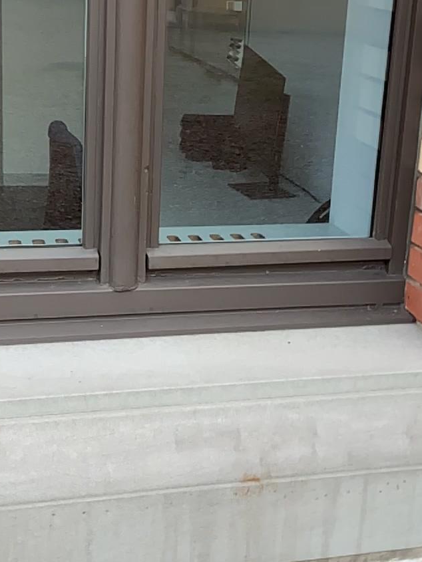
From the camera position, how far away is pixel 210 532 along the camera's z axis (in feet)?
5.66

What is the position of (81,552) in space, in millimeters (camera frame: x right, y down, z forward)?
(-202, 422, 1677)

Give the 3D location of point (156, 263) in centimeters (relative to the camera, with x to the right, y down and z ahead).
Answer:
(-10, -3, 191)

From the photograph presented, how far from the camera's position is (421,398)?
184cm

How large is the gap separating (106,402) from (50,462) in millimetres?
130

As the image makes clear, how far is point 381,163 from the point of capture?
2.04 m

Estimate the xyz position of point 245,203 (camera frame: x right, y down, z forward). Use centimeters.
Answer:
(13, -28, 376)

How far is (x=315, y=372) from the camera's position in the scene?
184 cm

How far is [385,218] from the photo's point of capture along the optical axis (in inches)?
81.2

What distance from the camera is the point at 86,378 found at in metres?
1.73

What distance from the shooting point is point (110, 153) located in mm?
1813

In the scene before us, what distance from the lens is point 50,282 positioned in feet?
6.15

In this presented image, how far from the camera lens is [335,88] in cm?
347
